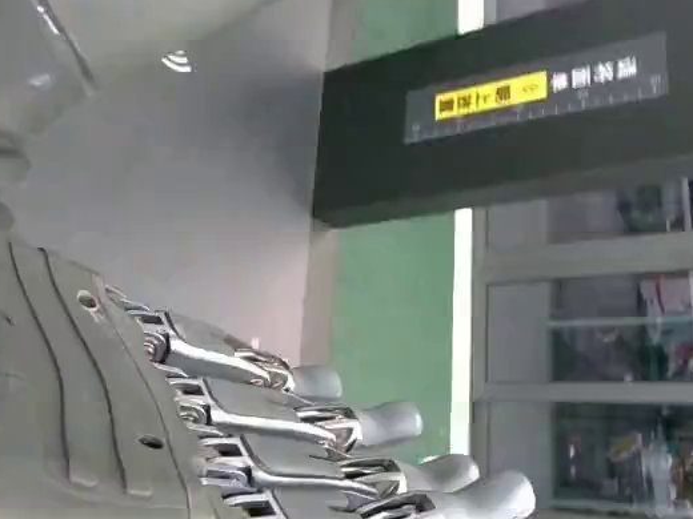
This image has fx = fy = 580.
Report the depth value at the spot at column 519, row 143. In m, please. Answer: 0.432 metres
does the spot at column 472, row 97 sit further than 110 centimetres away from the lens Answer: no
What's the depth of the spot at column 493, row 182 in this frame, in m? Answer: 0.433 metres
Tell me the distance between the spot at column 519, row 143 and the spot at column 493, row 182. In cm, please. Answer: 3.6 centimetres
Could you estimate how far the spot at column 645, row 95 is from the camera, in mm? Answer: 391 millimetres
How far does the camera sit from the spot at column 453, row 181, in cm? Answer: 45.2 centimetres
